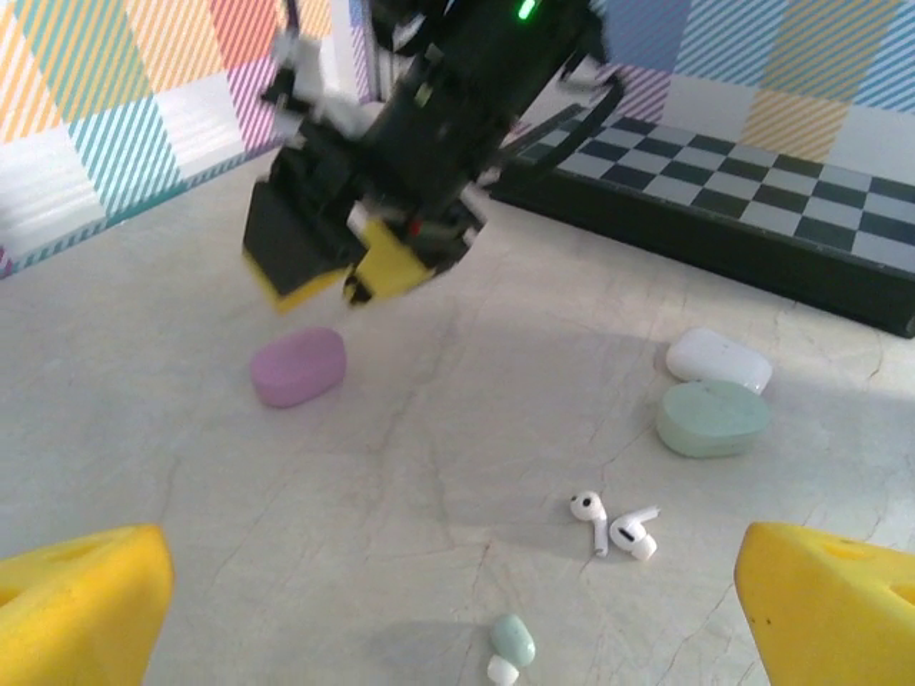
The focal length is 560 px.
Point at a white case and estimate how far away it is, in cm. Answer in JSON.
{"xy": [719, 359], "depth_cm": 34.8}
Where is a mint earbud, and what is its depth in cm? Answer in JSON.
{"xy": [511, 643], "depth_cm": 22.9}
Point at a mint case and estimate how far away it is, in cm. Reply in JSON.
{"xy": [712, 418], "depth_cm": 30.7}
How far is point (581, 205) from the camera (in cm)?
49.1
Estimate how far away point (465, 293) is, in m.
0.43
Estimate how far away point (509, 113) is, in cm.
25.2
